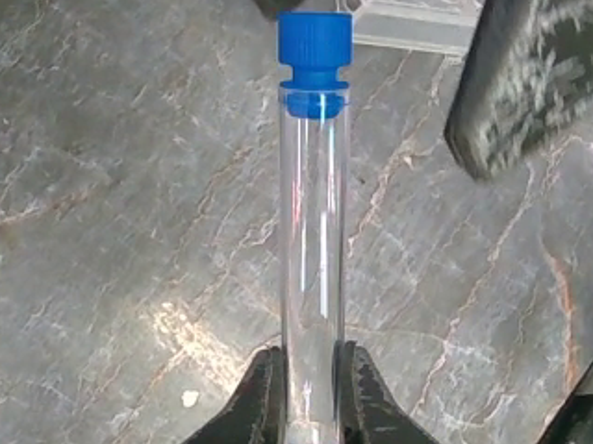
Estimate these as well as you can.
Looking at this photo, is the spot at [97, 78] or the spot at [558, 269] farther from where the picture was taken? spot at [558, 269]
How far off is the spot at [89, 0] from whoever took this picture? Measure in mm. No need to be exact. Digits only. 322
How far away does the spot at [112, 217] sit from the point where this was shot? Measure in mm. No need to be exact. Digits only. 308
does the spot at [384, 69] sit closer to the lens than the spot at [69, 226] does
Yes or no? No
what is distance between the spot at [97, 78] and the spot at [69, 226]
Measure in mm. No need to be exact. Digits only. 65
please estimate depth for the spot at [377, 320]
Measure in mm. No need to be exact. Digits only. 343
